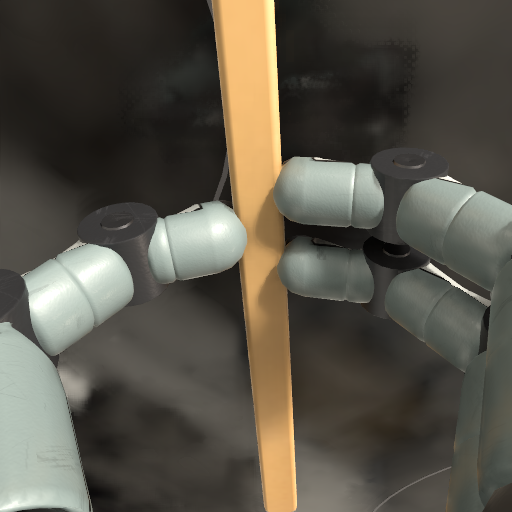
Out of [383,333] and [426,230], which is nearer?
[426,230]

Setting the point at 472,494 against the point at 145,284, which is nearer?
the point at 472,494

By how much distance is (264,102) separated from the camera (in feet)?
0.296

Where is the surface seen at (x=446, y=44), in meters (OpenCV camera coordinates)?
(0.048, -0.054, 0.113)

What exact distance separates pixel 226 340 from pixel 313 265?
84mm

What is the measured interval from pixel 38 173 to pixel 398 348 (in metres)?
0.149

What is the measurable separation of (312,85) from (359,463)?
0.666ft

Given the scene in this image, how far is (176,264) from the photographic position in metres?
0.103

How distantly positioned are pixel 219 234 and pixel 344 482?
8.27 inches

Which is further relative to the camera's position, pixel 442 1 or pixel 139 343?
pixel 139 343

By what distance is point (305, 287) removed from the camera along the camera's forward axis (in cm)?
11.2

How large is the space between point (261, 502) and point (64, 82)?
0.836 feet

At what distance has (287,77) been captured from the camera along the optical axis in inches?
4.69

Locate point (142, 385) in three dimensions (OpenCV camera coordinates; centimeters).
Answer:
(-5.2, 5.9, 20.3)

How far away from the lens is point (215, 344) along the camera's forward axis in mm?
185

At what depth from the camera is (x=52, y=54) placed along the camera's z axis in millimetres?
117

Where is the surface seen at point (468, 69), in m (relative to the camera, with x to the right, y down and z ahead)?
(0.056, -0.049, 0.117)

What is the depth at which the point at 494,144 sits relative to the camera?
0.423ft

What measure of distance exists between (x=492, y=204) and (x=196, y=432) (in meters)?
0.192

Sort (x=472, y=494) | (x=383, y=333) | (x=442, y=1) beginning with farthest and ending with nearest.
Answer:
(x=383, y=333) → (x=442, y=1) → (x=472, y=494)

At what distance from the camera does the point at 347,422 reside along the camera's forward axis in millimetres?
217

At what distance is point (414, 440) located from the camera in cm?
22.5

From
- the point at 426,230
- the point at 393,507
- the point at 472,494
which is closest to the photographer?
the point at 472,494
